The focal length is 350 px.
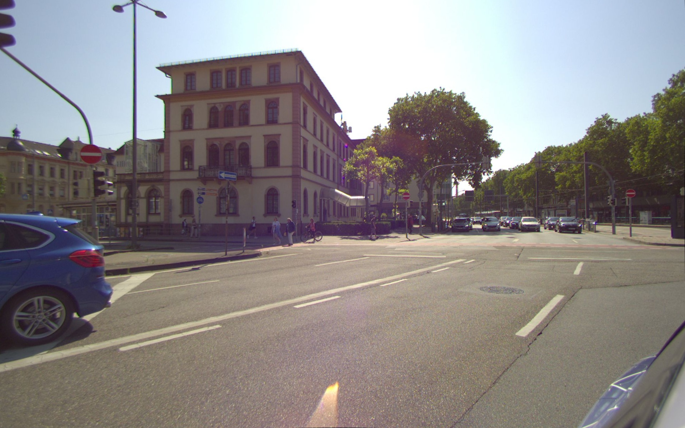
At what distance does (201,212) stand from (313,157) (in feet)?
39.4

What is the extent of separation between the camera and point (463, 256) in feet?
42.8

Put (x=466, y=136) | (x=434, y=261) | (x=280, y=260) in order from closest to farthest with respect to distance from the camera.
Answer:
1. (x=434, y=261)
2. (x=280, y=260)
3. (x=466, y=136)

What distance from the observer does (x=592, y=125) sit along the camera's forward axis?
69.6 metres

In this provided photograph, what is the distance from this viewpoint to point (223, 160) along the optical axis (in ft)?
109

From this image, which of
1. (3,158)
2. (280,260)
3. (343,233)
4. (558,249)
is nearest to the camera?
(280,260)

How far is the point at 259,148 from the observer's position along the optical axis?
32.1 meters

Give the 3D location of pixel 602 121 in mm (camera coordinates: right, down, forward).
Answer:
(49721, -16023, 66609)

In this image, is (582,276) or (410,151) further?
(410,151)

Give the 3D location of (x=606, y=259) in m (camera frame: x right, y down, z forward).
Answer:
(8.83, 1.55, 11.63)

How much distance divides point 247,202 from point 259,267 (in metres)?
21.8

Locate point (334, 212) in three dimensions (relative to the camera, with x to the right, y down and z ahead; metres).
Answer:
(-0.42, 0.26, 45.74)

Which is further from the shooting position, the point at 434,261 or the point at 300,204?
the point at 300,204

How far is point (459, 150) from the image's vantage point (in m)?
45.5

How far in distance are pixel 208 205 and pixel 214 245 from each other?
41.2ft

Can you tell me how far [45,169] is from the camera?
73619 mm

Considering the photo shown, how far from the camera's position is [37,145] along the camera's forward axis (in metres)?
77.0

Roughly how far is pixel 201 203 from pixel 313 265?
2526 cm

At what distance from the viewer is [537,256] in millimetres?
12885

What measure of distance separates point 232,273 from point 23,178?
8228 cm

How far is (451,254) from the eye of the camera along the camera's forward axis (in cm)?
1393

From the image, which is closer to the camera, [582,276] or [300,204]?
[582,276]

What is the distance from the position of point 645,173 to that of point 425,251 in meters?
73.2
